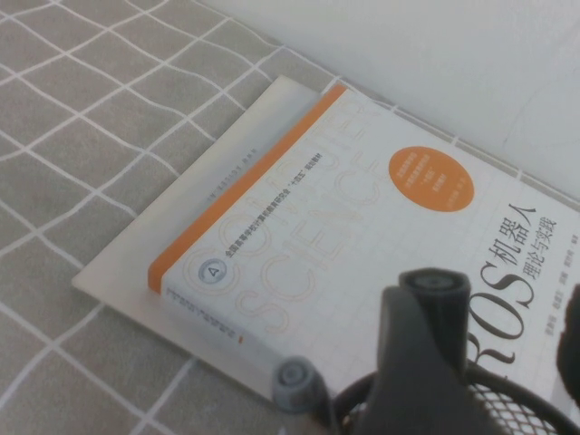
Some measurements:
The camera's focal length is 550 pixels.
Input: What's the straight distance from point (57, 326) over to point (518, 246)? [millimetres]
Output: ~234 mm
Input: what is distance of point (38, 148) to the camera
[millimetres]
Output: ~302 mm
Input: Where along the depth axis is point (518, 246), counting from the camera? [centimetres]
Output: ~29.8 cm
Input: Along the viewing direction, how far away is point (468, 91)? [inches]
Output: ~14.7 in
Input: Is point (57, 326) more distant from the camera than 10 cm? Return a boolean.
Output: true
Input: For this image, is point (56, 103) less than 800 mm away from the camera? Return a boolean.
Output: true
